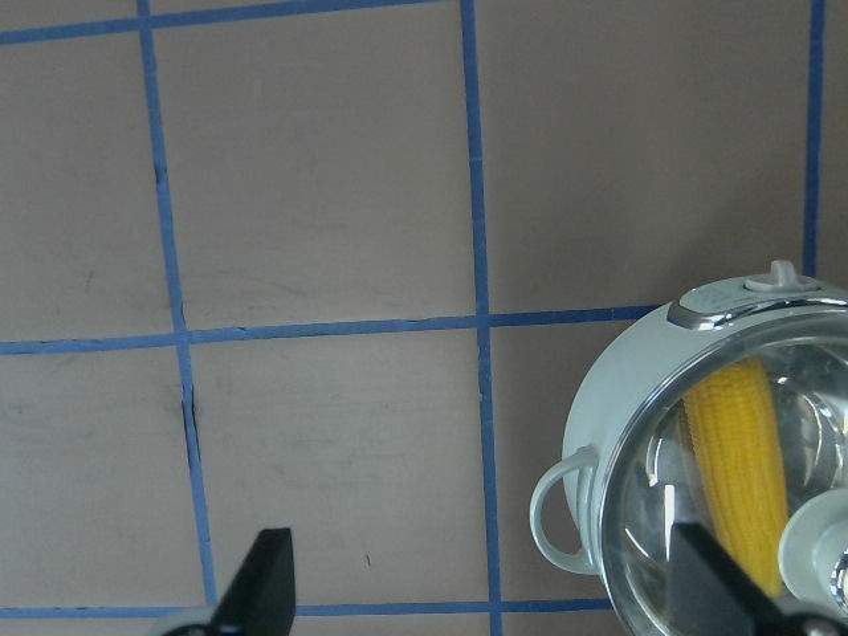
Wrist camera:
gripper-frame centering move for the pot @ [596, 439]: right: 9.0 cm, down: 3.7 cm
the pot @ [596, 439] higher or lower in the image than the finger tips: higher
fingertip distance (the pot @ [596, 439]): 22.9 cm
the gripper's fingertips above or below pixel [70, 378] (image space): below
